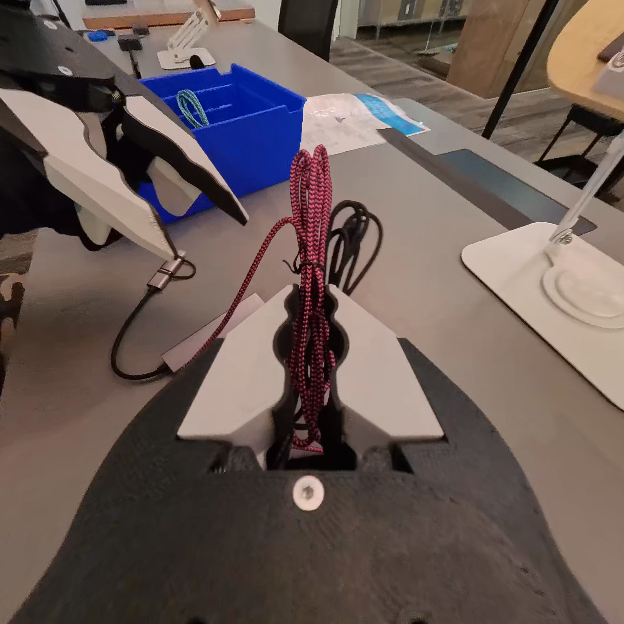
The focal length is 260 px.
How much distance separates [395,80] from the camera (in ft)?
9.346

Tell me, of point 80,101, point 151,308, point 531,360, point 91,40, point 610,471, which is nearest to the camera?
point 80,101

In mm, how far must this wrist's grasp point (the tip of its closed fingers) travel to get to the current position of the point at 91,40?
1604

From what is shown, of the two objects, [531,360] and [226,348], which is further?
[531,360]

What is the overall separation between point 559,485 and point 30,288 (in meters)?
0.522

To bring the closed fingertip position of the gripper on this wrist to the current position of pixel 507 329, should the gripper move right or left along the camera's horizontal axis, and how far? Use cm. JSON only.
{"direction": "right", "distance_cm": 19.7}

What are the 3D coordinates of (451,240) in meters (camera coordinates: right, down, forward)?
(0.181, -0.092, 0.340)

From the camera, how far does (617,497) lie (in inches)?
7.26

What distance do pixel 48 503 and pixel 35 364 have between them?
124 millimetres

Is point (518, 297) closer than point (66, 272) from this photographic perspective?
Yes

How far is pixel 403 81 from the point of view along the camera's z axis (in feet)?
9.277

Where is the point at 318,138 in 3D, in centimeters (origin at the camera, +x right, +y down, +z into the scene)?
(1.4, -33.6, 50.7)

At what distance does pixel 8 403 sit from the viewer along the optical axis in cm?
21.9

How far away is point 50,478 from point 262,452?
0.225 metres

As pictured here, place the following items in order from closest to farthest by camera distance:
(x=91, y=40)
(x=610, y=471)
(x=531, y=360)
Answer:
(x=610, y=471), (x=531, y=360), (x=91, y=40)

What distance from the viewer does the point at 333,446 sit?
7.57 inches

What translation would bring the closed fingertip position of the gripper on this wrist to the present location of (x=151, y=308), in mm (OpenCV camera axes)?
(-170, 11, 124)

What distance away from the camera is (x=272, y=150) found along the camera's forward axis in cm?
36.7

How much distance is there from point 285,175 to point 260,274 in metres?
0.203

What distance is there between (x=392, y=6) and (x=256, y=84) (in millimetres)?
5223

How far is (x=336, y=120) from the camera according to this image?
55.8 cm

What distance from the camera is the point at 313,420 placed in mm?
139

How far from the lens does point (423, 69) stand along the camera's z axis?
10.074 feet

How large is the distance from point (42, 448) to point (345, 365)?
26.1 cm

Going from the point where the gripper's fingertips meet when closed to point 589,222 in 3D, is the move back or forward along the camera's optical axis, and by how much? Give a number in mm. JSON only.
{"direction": "forward", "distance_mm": 212}

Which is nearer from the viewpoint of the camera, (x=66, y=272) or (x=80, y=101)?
(x=80, y=101)

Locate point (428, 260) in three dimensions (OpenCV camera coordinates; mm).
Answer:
(143, -63, 320)
